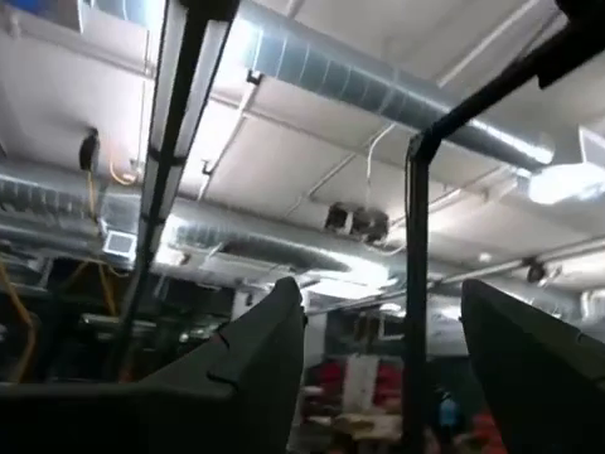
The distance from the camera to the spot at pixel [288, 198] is 351 centimetres.
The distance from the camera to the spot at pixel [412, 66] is 244 centimetres.
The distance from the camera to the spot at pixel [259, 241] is 358 centimetres.
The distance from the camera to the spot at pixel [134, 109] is 261 centimetres.
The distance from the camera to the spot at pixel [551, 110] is 272 centimetres.
